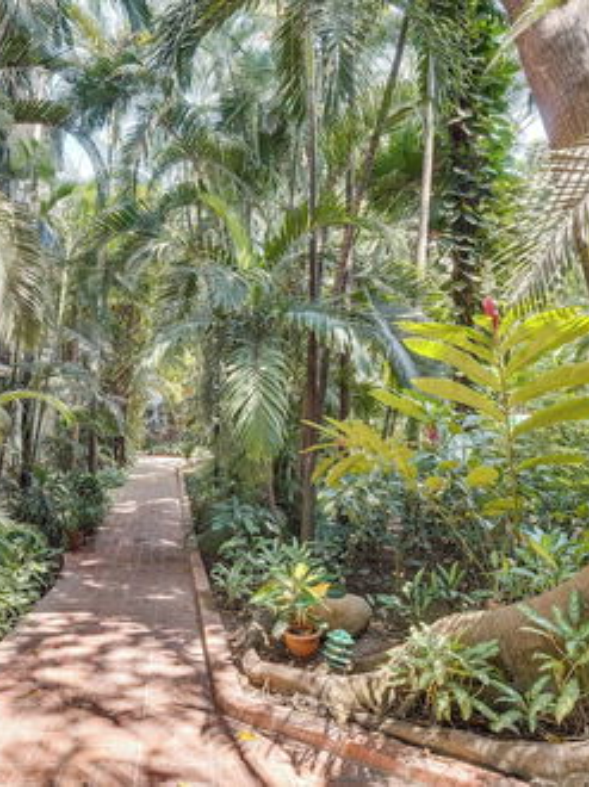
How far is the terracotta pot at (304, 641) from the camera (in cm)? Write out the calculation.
Edges: (281, 640), (320, 640)
Physical size ~ 26.5 cm
Size in the image = 320 - 281 = 39 px
Focal length ~ 650 px
Depth = focal length * physical size / size in the image = 650 * 26.5 / 39 = 441.7 cm
